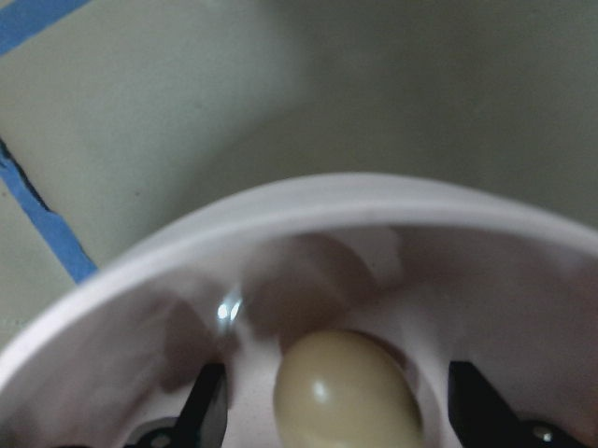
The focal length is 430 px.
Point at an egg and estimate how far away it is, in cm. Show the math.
Location: (343, 396)
Endpoints: (275, 389), (408, 389)
Size in pixels = 408 - 275 = 133 px
True size: about 4.0 cm
Depth = focal length * true size / size in pixels = 430 * 4.0 / 133 = 12.9 cm
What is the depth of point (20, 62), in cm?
12.6
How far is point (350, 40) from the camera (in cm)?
12.4
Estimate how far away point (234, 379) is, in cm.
14.4
